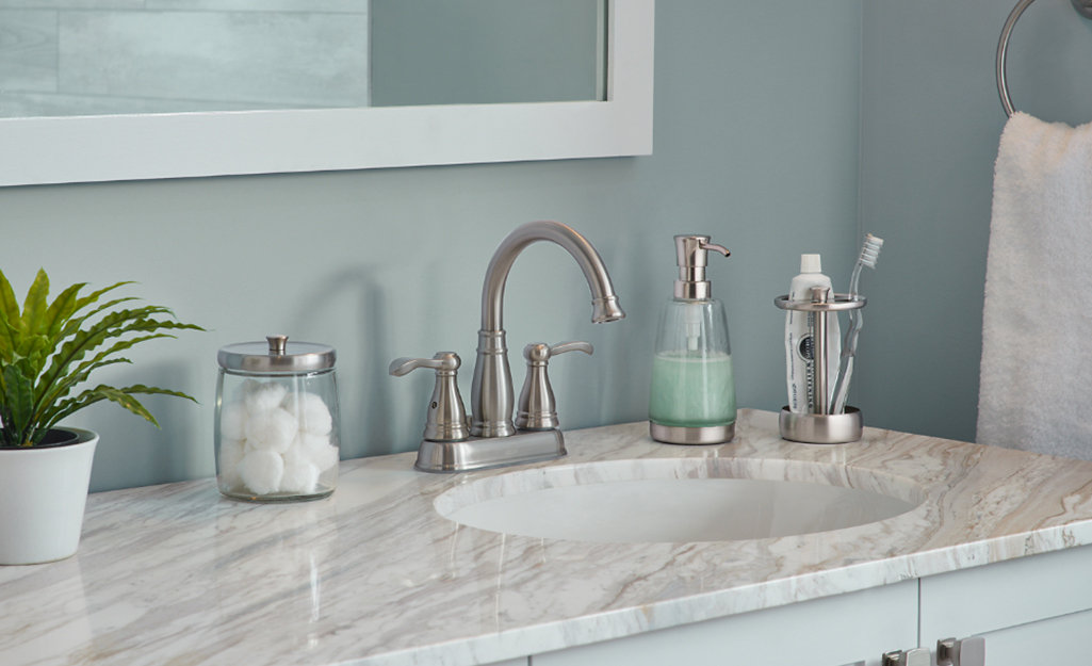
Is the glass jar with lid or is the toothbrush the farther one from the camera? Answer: It would be the toothbrush.
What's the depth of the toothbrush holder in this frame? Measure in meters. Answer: It's roughly 1.63 meters from the lens.
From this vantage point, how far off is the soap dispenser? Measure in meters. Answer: Estimated at 1.62 meters.
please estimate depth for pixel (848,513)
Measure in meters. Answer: The depth is 1.53 meters.
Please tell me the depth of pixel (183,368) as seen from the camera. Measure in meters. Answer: 1.49 meters.
